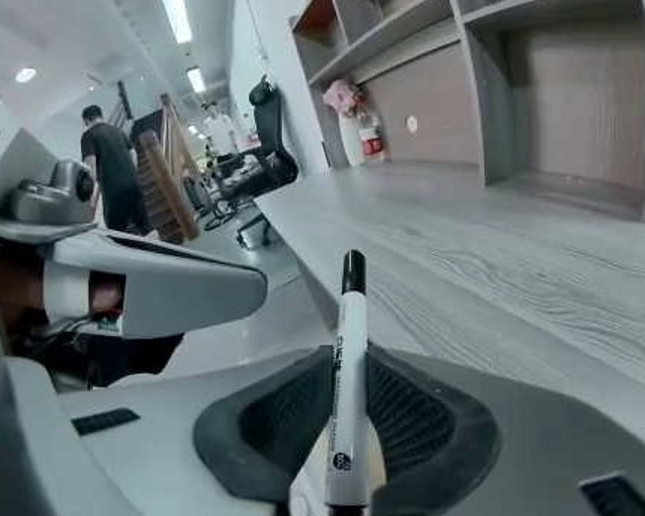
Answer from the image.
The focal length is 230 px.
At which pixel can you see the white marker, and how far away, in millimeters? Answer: column 348, row 393, 103 mm
